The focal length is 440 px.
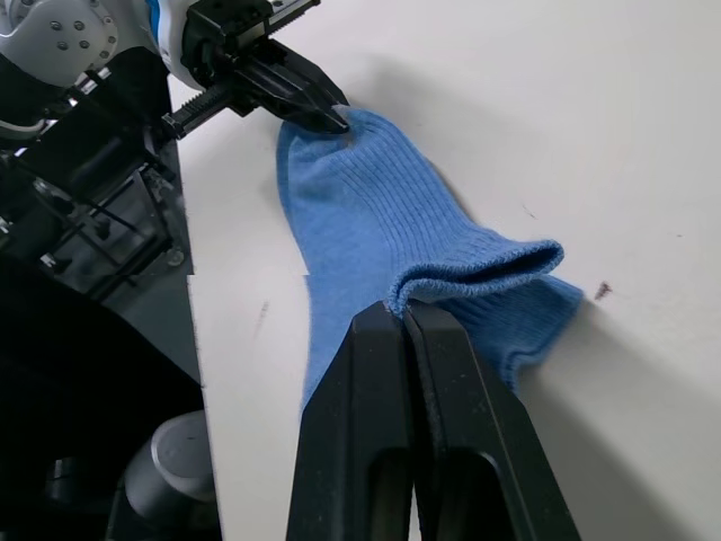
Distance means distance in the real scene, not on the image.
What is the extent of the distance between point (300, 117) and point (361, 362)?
0.19m

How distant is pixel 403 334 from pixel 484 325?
0.203 feet

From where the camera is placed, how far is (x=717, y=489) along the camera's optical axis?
0.10m

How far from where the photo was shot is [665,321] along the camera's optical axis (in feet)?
0.41

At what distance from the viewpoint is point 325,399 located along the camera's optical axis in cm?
6.6

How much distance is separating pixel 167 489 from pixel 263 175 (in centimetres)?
23.9

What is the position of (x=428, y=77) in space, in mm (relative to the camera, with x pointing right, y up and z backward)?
(42, 113, -256)

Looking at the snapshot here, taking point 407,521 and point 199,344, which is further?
point 199,344

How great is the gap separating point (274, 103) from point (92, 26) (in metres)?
0.13

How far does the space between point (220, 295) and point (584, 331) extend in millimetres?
185

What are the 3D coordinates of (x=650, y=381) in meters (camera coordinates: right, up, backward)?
(0.081, -0.031, -0.121)

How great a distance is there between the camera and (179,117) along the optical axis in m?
0.24

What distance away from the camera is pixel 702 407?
11.2 cm

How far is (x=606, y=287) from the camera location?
5.48 inches

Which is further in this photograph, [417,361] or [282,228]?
[282,228]

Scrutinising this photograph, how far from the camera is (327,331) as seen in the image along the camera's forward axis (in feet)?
0.60

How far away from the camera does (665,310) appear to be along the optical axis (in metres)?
0.13

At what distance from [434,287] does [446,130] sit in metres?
0.14

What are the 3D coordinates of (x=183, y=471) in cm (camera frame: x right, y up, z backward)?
(-13.0, -15.0, -32.8)

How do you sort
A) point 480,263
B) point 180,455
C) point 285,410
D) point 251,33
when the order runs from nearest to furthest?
1. point 480,263
2. point 285,410
3. point 251,33
4. point 180,455

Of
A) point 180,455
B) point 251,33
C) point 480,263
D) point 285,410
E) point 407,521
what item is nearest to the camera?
point 407,521

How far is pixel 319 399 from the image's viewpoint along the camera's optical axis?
0.218 ft
